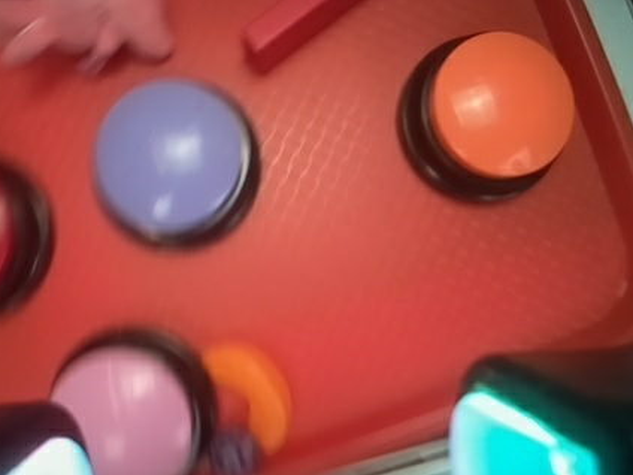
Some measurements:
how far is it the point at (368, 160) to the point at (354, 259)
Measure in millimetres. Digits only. 54
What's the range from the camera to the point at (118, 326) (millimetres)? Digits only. 257
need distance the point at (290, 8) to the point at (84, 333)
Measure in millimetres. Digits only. 202
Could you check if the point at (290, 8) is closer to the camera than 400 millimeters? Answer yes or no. yes
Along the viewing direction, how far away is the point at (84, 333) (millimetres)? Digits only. 255
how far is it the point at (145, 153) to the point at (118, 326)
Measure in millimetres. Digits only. 95
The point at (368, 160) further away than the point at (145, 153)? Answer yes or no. yes
